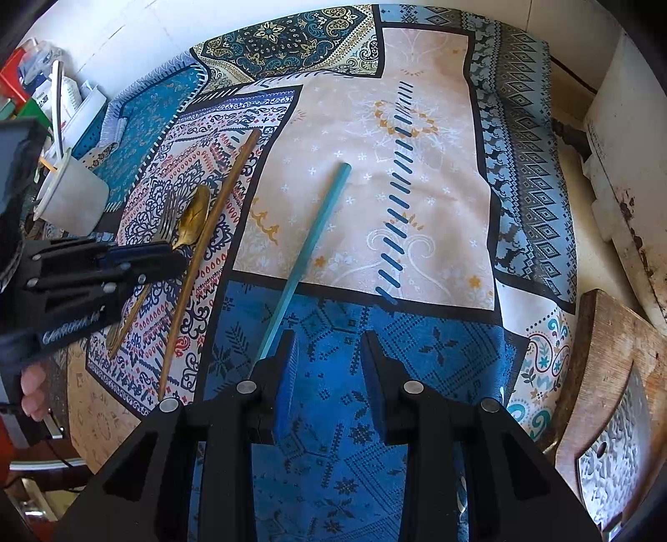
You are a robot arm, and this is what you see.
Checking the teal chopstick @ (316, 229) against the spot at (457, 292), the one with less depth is the spot at (457, 292).
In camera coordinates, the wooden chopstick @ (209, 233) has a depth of 17.4 centimeters.
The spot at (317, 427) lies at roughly 12.7 centimeters from the camera.
